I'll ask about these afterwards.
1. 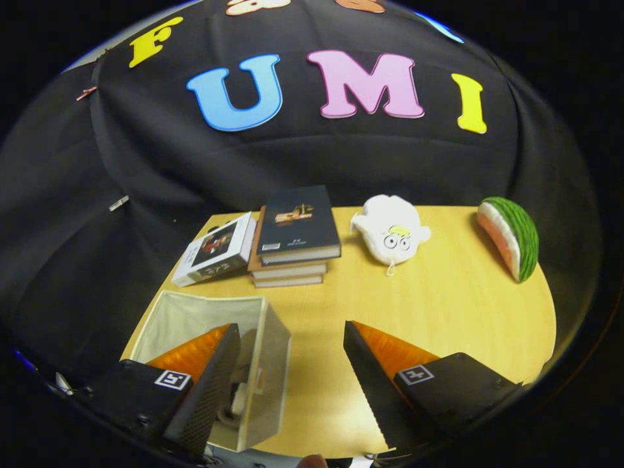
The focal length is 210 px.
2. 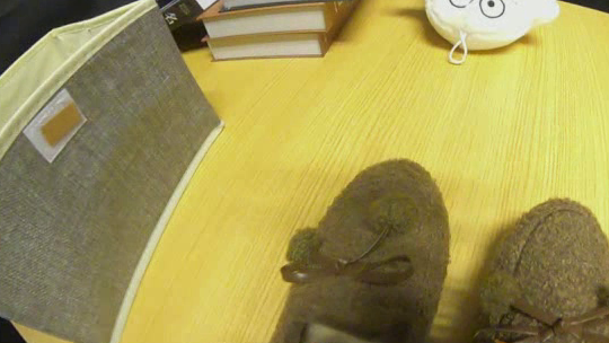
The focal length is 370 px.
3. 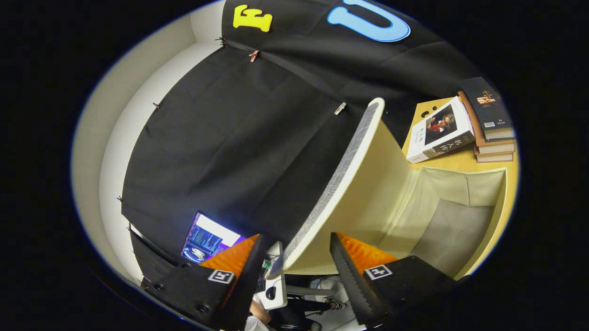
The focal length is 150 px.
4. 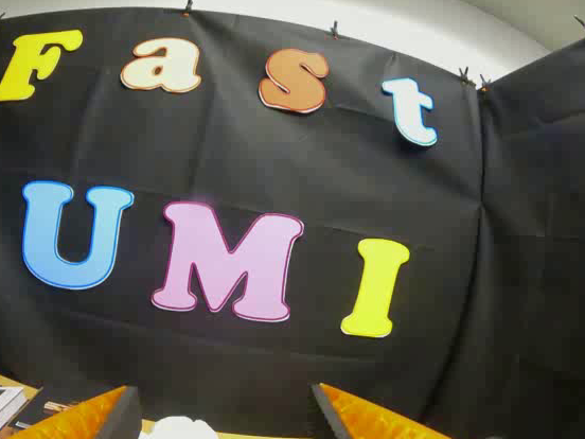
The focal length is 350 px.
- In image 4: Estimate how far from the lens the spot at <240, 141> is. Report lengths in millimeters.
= 929
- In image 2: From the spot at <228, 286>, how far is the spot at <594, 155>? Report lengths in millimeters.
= 316
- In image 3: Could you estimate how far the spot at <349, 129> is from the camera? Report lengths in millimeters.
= 910
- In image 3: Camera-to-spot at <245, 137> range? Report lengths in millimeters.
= 812
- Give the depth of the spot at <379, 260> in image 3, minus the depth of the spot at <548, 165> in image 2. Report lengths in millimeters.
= -170
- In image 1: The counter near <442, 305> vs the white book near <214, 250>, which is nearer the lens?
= counter
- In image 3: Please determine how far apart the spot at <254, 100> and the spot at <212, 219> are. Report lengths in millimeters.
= 802
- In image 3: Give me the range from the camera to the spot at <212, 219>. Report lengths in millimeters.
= 619
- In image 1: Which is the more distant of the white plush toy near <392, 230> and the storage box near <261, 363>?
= white plush toy
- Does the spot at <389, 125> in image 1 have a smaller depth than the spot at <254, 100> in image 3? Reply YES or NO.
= YES
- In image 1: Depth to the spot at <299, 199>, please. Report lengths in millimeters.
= 561
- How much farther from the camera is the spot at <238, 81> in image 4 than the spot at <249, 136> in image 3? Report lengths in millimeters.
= 147
